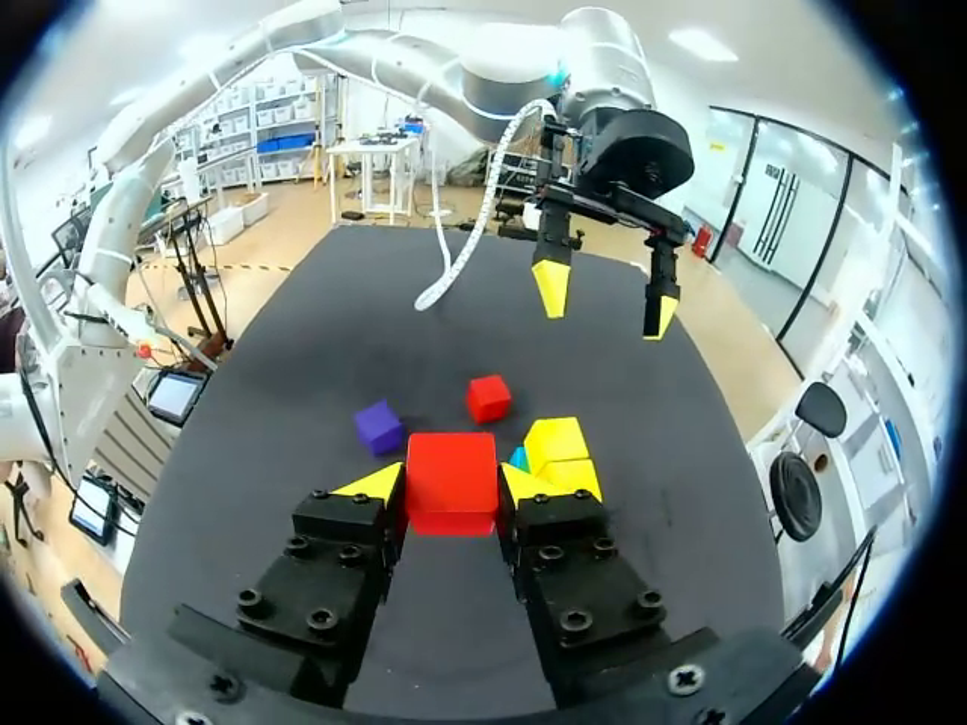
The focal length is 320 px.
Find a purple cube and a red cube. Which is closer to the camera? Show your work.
Purple cube: pixel (381, 429), depth ~ 24.5 cm
Red cube: pixel (488, 396), depth ~ 28.4 cm
Comparison: 24.5 < 28.4
Answer: purple cube
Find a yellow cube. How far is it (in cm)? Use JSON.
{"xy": [555, 438], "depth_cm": 18.7}
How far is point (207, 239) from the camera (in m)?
2.043
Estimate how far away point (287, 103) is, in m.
2.619
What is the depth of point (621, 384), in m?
0.351
